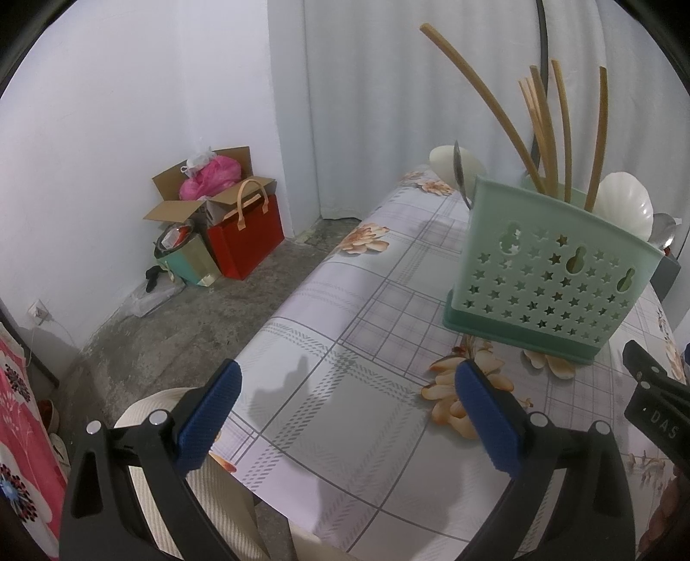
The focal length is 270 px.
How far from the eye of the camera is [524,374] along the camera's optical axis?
0.194 metres

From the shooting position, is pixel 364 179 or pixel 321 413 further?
pixel 364 179

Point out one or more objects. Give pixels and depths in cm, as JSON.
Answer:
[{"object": "holder", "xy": [548, 268], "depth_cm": 15.8}]

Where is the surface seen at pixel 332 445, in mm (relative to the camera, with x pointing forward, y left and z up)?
(164, 10, -109)

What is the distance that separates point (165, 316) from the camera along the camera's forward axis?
3.059ft

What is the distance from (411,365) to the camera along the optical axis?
8.42 inches

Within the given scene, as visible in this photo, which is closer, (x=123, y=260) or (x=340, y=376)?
(x=340, y=376)

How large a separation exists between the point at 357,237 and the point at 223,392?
305 millimetres

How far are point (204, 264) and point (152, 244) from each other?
412 millimetres

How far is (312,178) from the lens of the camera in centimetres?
123.7

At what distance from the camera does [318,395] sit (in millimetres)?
194

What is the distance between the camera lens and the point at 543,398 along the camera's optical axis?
173 mm

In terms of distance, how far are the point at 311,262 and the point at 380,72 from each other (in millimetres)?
872

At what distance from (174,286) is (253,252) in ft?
1.327

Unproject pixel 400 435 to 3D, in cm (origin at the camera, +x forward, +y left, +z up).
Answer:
(16.9, -3.9, -10.4)

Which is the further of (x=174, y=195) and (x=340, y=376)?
(x=174, y=195)

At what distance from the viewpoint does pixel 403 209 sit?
0.430 m

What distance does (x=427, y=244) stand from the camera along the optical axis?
34.9cm
